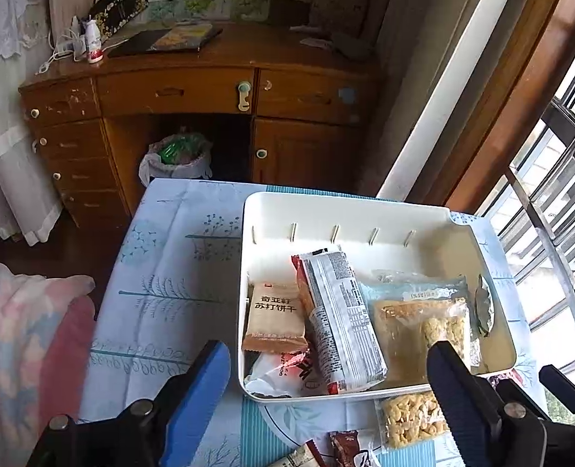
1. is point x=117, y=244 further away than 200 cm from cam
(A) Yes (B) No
B
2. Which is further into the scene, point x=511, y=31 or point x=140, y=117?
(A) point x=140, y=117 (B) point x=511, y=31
A
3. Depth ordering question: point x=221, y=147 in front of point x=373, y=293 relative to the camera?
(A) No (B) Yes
A
